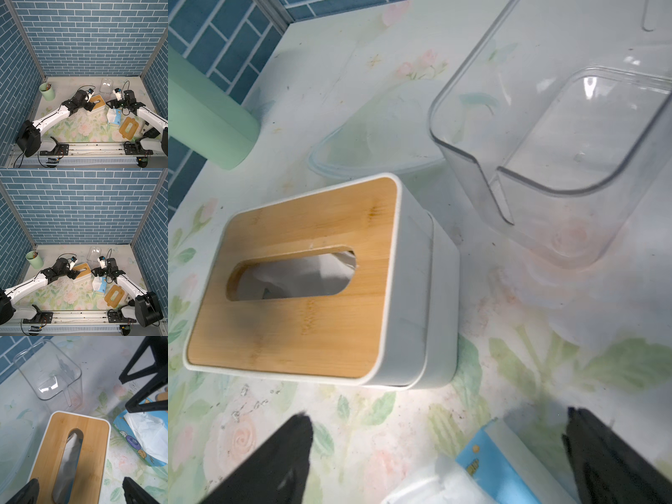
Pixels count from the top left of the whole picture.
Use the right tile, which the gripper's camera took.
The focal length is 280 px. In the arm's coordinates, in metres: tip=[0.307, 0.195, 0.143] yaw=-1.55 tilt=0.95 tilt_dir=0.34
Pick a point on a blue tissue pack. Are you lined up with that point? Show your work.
Blue tissue pack: pixel (497, 473)
Spot straight below the gripper: (505, 409)
Error right in the picture ~ 0.005 m (as if seen from straight overhead; perspective puts the point's pixel left of the landing spot)
Error up in the picture ~ -0.024 m
Picture right, in the arm's axes = (cos(yaw), sin(yaw)) = (cos(-1.55), sin(-1.55)) = (0.021, -1.000)
Picture up, in the arm's axes = (-sin(yaw), cos(yaw)) = (1.000, 0.021)
Move = error right * picture right + error up * picture up = 0.005 * (0.021, -1.000) + (-0.024) * (1.000, 0.021) = (-0.024, -0.006) m
Target = tip + move = (0.307, 0.195) + (-0.024, -0.006) = (0.283, 0.189) m
Length of the move = sqrt((-0.024)**2 + (-0.006)**2) = 0.025 m
Lined up (within 0.02 m)? 0.025 >= 0.02, so no
